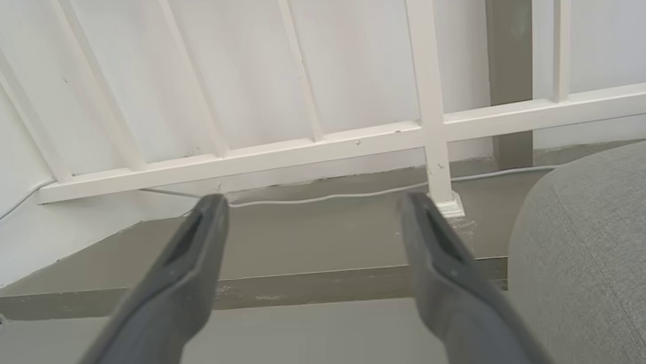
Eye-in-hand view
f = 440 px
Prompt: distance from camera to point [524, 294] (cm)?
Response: 44.3 cm

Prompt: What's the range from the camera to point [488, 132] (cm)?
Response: 74.2 cm

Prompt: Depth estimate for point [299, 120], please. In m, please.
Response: 1.045 m

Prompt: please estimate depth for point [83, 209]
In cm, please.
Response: 100.8 cm

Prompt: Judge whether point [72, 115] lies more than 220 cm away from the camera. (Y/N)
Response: N

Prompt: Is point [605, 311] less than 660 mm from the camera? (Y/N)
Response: Y

